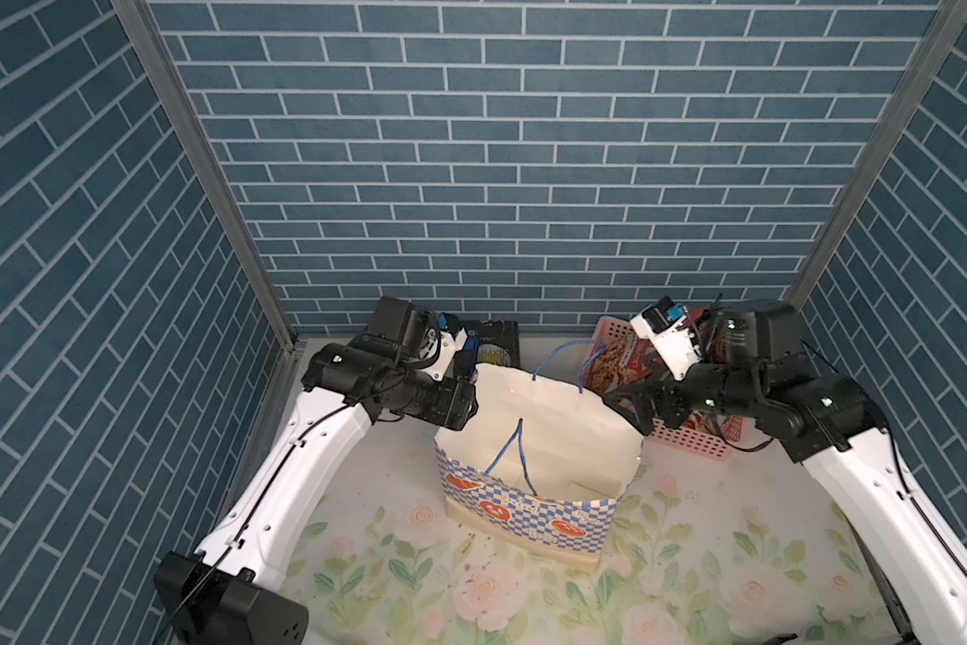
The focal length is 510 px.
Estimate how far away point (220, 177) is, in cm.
94.5
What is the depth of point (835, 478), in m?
0.457
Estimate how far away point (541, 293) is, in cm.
117.9
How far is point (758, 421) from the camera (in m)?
0.517
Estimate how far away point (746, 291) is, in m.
1.180
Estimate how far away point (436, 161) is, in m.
0.947
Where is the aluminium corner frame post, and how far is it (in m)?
(211, 159), 0.920 m
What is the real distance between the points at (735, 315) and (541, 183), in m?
0.575
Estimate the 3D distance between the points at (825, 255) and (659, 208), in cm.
37.2
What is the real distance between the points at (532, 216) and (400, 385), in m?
0.600
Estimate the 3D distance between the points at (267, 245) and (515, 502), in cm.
77.0
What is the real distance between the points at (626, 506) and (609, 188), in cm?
60.8
